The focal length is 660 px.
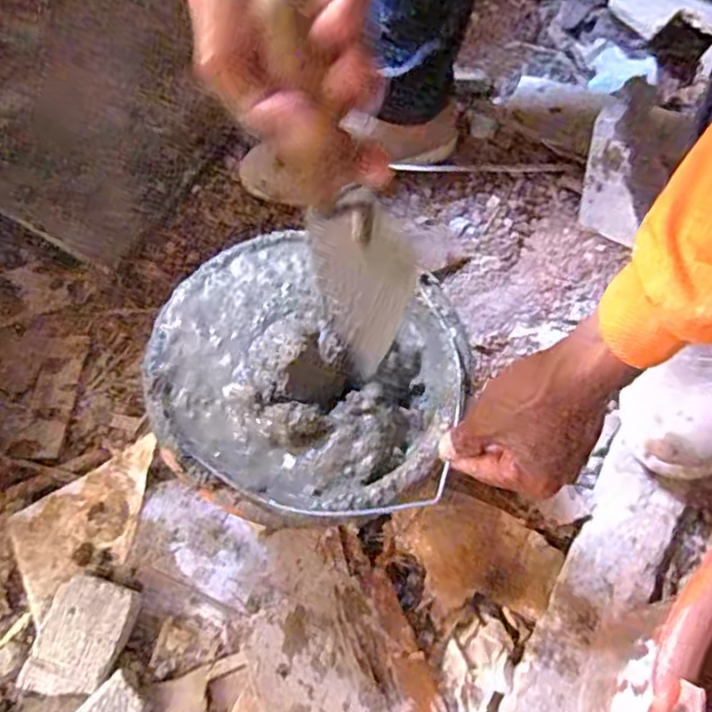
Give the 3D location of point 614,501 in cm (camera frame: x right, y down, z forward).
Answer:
(23.1, 13.1, 59.8)

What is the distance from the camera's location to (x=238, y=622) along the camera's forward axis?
58.7cm

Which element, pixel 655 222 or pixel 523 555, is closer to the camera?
pixel 655 222

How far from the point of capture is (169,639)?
0.578 metres

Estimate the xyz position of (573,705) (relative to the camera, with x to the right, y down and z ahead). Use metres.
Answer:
(0.173, 0.279, 0.521)

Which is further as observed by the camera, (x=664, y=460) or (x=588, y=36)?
(x=588, y=36)

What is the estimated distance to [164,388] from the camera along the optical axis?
51.4 cm

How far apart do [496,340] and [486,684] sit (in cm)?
33.6

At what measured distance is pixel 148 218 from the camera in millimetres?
777

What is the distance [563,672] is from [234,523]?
1.036 feet

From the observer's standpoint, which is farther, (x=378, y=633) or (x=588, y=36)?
(x=588, y=36)

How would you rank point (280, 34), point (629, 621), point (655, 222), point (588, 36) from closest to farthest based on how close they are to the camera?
point (280, 34)
point (655, 222)
point (629, 621)
point (588, 36)

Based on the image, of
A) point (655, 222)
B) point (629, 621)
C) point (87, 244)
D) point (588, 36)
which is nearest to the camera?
point (655, 222)

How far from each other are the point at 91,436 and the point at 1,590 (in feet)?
0.555

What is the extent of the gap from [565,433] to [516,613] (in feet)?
0.822

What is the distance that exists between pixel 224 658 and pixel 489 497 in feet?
0.926

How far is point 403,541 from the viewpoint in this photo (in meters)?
0.594

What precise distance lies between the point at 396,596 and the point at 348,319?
265mm

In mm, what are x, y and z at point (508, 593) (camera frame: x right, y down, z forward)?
(132, 207, 570)

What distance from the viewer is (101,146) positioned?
830mm

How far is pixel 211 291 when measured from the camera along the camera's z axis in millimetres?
554

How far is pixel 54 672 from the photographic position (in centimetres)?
55.1

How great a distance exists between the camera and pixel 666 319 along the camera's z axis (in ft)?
1.032
